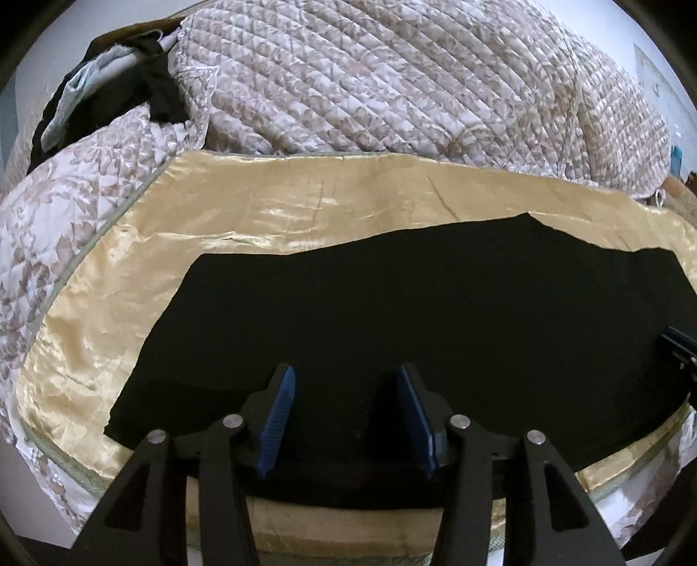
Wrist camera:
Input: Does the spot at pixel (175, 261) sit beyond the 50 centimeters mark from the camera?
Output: No
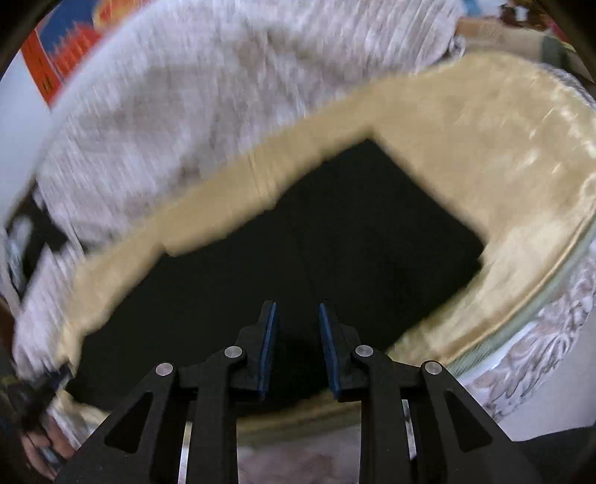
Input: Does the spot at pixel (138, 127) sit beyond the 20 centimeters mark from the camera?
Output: Yes
